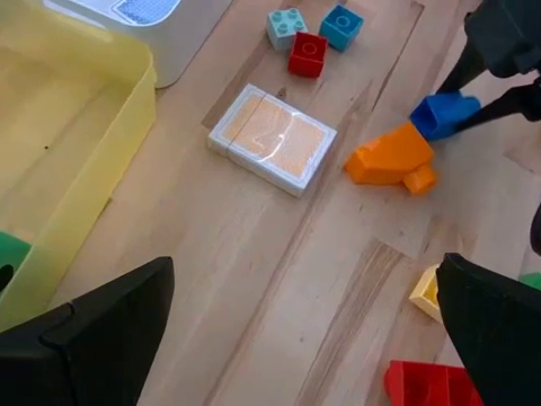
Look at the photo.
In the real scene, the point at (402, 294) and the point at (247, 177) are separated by 6.3 inches, point to point.
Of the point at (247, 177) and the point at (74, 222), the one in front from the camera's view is the point at (74, 222).
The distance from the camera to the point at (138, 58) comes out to 11.0 inches.
